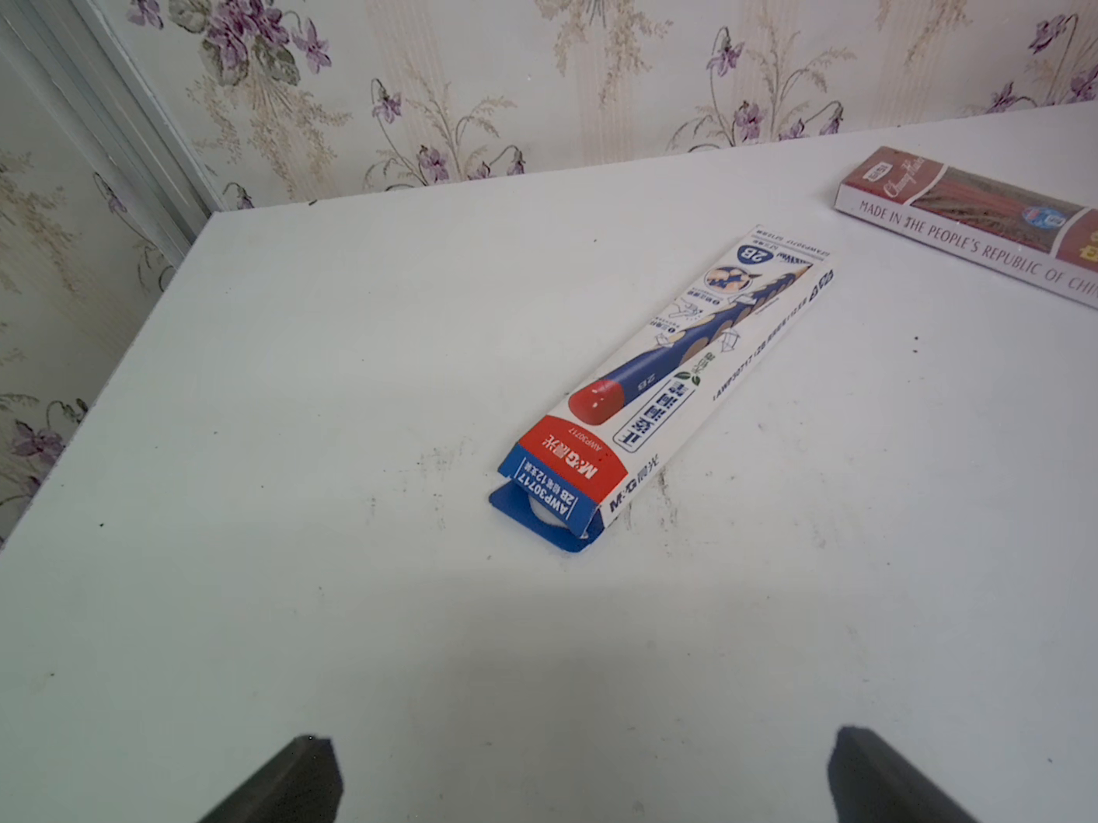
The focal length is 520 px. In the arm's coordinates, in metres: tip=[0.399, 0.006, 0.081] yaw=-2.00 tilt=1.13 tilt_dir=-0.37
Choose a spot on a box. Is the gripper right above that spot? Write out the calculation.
Box: at (607, 438)
Going straight down, the gripper lands at: (616, 806)
Offset right in the picture ≈ 0.001 m
Offset up in the picture ≈ 0.117 m
Picture right, in the arm's axes = (cos(yaw), sin(yaw)) = (cos(-2.00), sin(-2.00)) = (-0.416, -0.909)
Picture up, in the arm's axes = (-sin(yaw), cos(yaw)) = (0.909, -0.416)
Move = offset right × picture right + offset up × picture up = 0.001 × (-0.416, -0.909) + 0.117 × (0.909, -0.416) = (0.106, -0.050) m
Goal = tip + move = (0.399, 0.006) + (0.106, -0.050) = (0.505, -0.044) m
Distance to move = √(0.106² + (-0.050)²) = 0.117 m
Lined up (within 0.02 m)? 0.117 ≥ 0.02, so no
